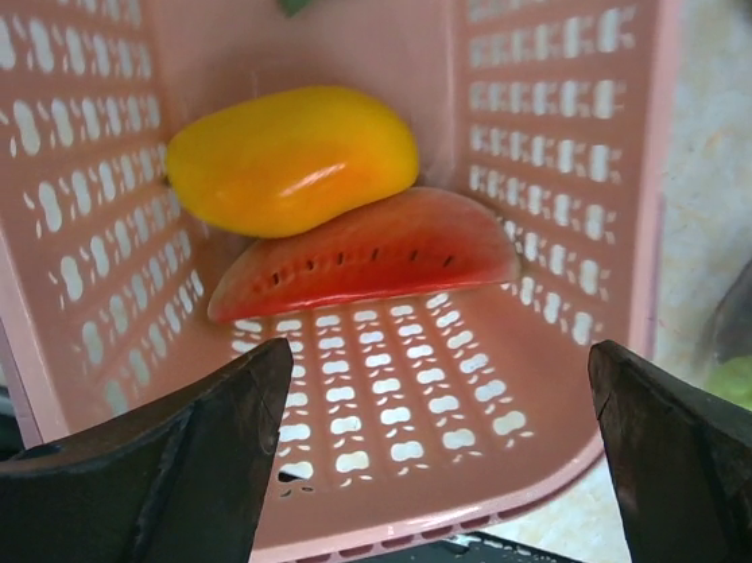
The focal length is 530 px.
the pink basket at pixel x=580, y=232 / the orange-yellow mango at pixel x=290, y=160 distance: 5.4 inches.
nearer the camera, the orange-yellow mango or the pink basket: The pink basket.
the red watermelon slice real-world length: 5.5 inches.
